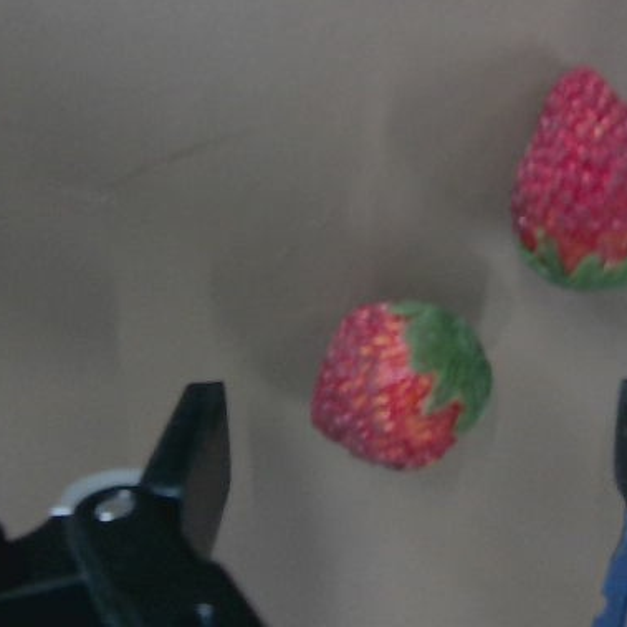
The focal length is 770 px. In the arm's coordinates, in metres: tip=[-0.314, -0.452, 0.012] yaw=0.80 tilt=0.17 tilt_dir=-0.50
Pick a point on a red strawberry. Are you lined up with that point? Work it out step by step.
Red strawberry: pixel (406, 378)
Where the gripper would land: (421, 415)
Offset right in the image ~ -0.004 m
Offset up in the image ~ 0.018 m
Image right, in the arm's axes = (cos(yaw), sin(yaw)) = (cos(0.80), sin(0.80)) = (0.697, 0.717)
Image up, in the arm's axes = (-sin(yaw), cos(yaw)) = (-0.717, 0.697)
Move = offset right * image right + offset up * image up = -0.004 * (0.697, 0.717) + 0.018 * (-0.717, 0.697) = (-0.016, 0.010) m
New position = tip + move = (-0.314, -0.452) + (-0.016, 0.010) = (-0.330, -0.442) m
Length of the move = sqrt((-0.016)**2 + 0.010**2) = 0.019 m
Lined up (within 0.02 m)? 0.019 < 0.02, so yes
